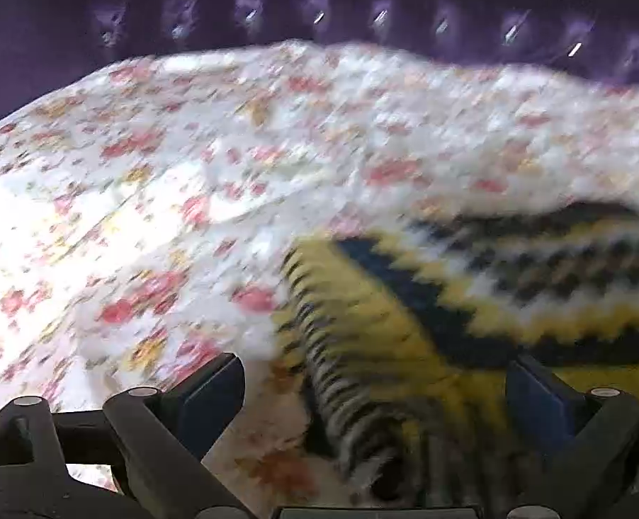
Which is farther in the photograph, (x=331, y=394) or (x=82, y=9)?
(x=82, y=9)

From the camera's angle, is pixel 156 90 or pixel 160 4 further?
pixel 160 4

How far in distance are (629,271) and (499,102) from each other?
0.38 metres

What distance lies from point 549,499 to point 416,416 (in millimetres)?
77

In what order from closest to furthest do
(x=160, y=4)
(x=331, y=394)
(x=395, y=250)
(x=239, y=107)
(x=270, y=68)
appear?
1. (x=331, y=394)
2. (x=395, y=250)
3. (x=239, y=107)
4. (x=270, y=68)
5. (x=160, y=4)

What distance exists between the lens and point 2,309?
337 millimetres

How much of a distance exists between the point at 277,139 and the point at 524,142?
8.37 inches

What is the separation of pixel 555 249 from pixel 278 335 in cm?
12.6

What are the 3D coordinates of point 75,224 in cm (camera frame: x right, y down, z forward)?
(-17.2, -2.3, 34.2)

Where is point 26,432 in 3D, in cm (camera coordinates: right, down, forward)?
(-5.5, 3.2, 8.4)

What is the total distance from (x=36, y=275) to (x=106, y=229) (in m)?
0.07

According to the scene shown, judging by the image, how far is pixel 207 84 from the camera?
0.54 m

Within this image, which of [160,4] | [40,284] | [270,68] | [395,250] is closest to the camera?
[395,250]

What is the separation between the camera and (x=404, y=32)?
0.68 metres

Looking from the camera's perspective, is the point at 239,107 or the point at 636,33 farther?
the point at 636,33

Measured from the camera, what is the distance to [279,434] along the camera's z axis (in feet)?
0.60

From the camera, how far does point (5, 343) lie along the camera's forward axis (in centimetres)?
29.3

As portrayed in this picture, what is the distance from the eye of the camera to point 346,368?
0.16 m

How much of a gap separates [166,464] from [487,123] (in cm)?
45.8

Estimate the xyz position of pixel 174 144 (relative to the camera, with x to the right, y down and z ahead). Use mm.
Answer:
(-117, -91, 404)

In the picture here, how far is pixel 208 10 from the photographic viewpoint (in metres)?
0.68

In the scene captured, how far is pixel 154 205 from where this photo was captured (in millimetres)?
338

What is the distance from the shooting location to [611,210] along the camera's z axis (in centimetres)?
23.3
